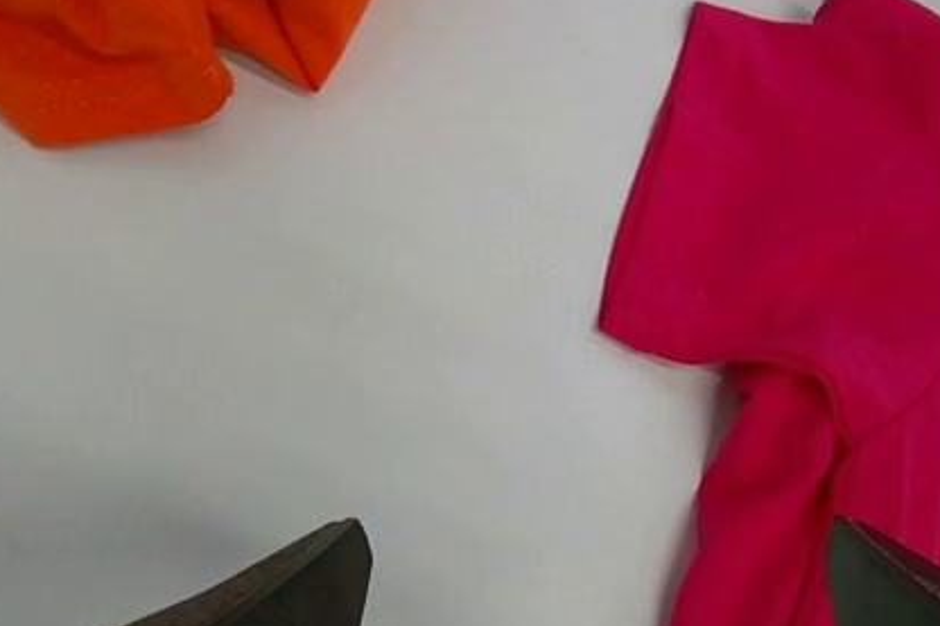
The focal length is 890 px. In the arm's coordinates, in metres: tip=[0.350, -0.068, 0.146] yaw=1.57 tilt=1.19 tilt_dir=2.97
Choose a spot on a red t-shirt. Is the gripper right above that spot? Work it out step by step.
Red t-shirt: pixel (848, 197)
Spot straight below the gripper: (426, 604)
Offset right in the image ≈ 0.162 m
Offset up in the image ≈ 0.168 m
Image right, in the arm's axes = (cos(yaw), sin(yaw)) = (cos(1.57), sin(1.57)) = (0.001, 1.000)
Image up, in the arm's axes = (-sin(yaw), cos(yaw)) = (-1.000, 0.001)
Move = offset right * image right + offset up * image up = 0.162 * (0.001, 1.000) + 0.168 * (-1.000, 0.001) = (-0.168, 0.162) m
Goal = tip + move = (0.350, -0.068) + (-0.168, 0.162) = (0.182, 0.094) m
Distance to move = sqrt((-0.168)^2 + 0.162^2) = 0.233 m
Lined up (within 0.02 m)? 0.233 >= 0.02, so no
